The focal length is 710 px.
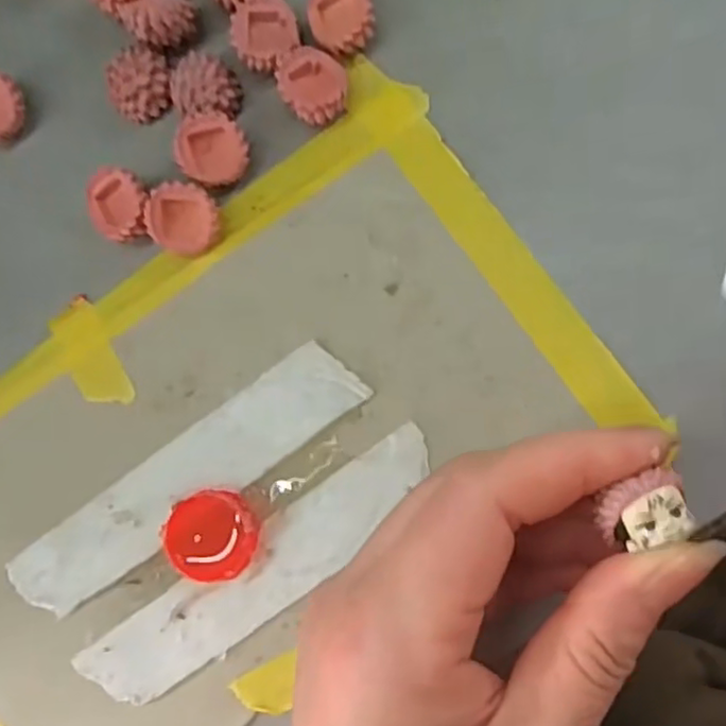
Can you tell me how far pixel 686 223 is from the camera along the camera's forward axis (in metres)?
0.193

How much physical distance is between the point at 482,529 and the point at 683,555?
4.1 centimetres

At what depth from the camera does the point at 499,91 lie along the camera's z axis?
8.43 inches

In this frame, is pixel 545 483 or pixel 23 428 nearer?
pixel 545 483

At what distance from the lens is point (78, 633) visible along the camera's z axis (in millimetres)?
209

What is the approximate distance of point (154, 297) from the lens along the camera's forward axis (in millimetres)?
223

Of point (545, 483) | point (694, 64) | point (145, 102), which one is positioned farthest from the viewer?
point (145, 102)

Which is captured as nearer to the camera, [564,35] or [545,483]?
[545,483]

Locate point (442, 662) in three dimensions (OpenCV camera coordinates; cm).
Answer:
(1.6, 5.9, 12.9)

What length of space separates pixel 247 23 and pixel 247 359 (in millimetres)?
95

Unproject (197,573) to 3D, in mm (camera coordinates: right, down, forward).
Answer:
(-46, 62, 201)

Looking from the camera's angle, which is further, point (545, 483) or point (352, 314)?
point (352, 314)

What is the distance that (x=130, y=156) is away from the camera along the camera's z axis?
230mm

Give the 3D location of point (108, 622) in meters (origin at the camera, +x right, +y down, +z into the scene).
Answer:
(-0.075, 0.080, 0.210)

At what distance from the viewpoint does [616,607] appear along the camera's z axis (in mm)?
137

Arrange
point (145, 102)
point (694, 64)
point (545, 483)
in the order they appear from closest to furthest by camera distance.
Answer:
point (545, 483) < point (694, 64) < point (145, 102)

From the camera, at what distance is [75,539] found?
0.696 ft

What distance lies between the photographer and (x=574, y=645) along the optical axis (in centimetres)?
13.7

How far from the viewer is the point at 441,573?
0.435ft

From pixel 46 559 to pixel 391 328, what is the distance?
0.123m

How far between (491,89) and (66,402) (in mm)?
156
